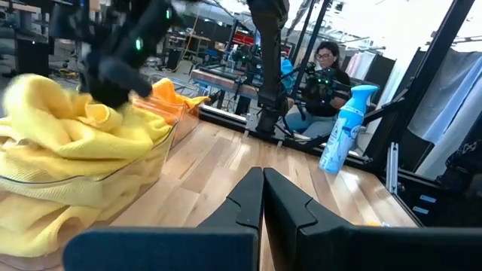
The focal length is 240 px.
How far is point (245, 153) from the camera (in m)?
0.623
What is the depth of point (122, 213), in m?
0.324
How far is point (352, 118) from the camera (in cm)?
60.5
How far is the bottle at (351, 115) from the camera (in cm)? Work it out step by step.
True size ≈ 24.2 cm
Endpoints: (326, 171), (365, 85)
Size in pixels = √((365 - 326)² + (171 - 85)²) = 94 px
Depth = focal length · true size / size in pixels = 240 · 24.2 / 94 = 61.8 cm
